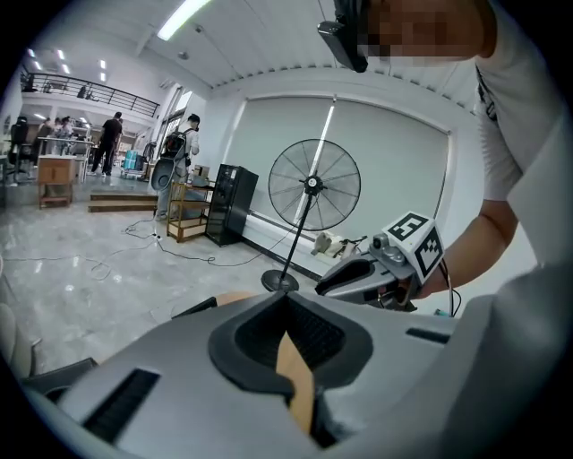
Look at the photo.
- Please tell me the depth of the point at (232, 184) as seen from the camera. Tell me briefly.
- I'd estimate 1.58 meters.
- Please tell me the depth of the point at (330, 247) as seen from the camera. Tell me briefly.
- I'd estimate 1.57 meters.
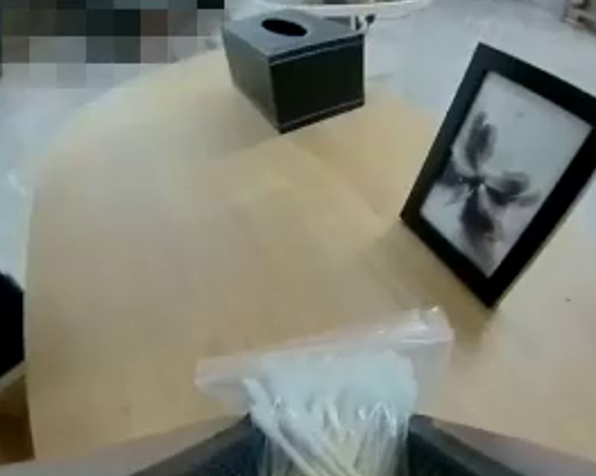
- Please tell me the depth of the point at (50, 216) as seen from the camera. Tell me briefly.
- I'd estimate 0.39 meters.
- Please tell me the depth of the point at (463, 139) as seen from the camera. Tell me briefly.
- I'd estimate 0.22 meters.
